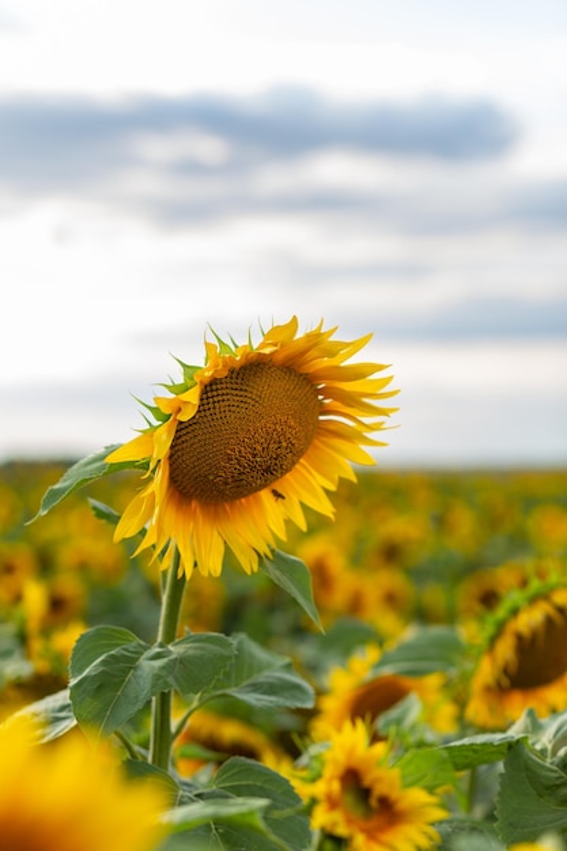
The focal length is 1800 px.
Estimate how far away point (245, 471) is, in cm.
144.1
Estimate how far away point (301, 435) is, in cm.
147.8
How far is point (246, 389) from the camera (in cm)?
143.6
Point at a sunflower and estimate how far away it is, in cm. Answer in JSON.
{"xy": [250, 445], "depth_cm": 143.4}
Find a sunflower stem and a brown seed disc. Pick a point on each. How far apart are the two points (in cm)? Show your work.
Sunflower stem: pixel (166, 638), depth ≈ 136.9 cm
Brown seed disc: pixel (244, 432), depth ≈ 142.8 cm
Offset in the image plane ≈ 16.6 cm
Depth offset = 142.8 - 136.9 = 5.9 cm
Total distance = √(offset in the image plane² + depth offset²) = √(16.6² + 5.9²) = 17.6 cm
